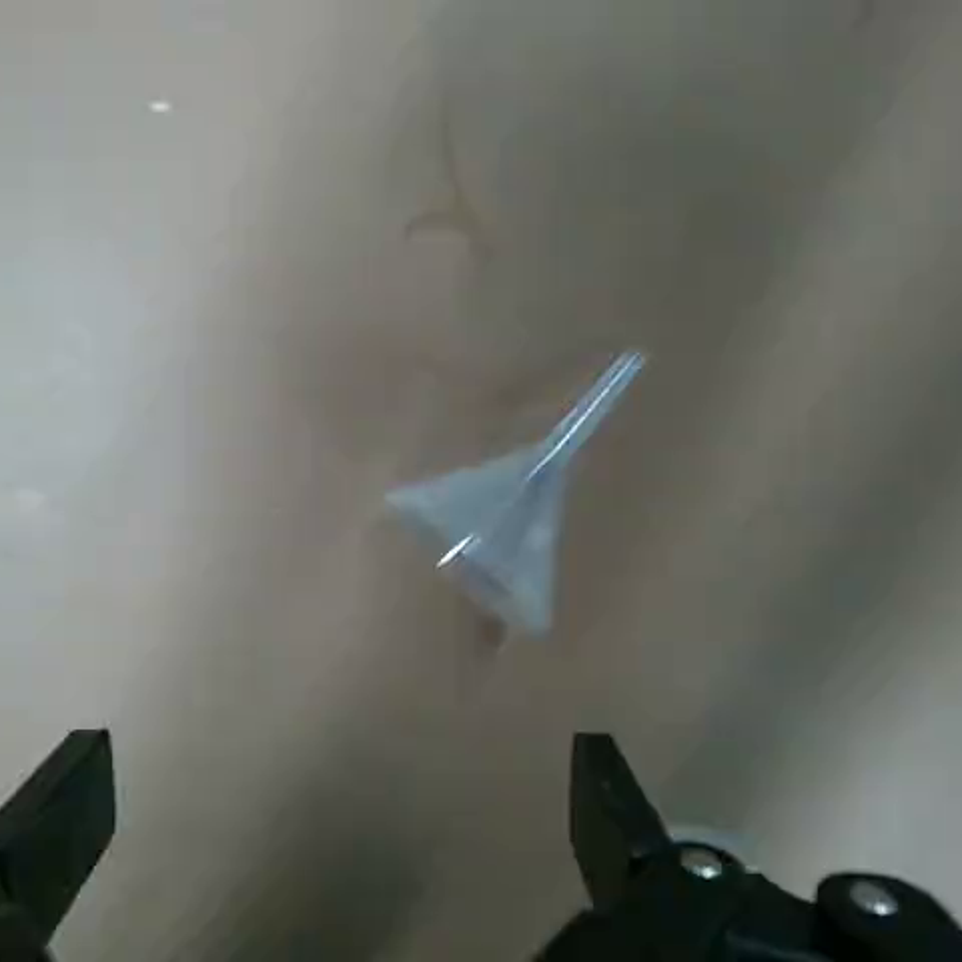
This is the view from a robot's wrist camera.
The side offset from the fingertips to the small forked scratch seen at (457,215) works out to thirty-five millimetres to the right.
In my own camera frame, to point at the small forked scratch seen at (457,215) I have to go up.
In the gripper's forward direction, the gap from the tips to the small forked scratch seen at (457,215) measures two hundred seven millimetres.
